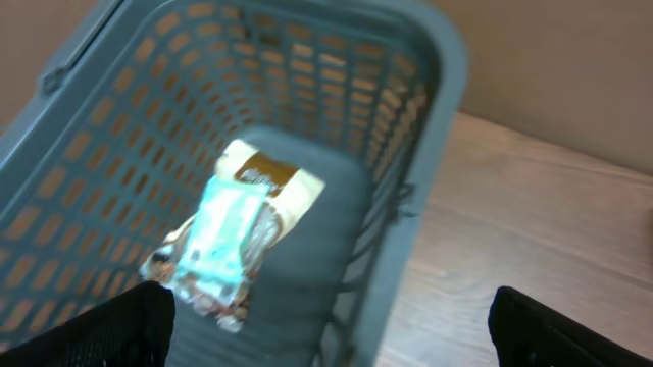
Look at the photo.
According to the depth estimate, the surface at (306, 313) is forty-two centimetres from the camera.
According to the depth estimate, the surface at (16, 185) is twenty-five centimetres from the camera.
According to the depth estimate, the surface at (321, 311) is forty-two centimetres from the camera.
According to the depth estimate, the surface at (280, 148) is fifty centimetres from the camera.
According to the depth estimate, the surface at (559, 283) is forty-four centimetres from the camera.
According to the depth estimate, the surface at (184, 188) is forty-four centimetres from the camera.
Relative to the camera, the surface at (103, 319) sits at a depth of seven centimetres.
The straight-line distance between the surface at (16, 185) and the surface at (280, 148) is thirty-one centimetres.
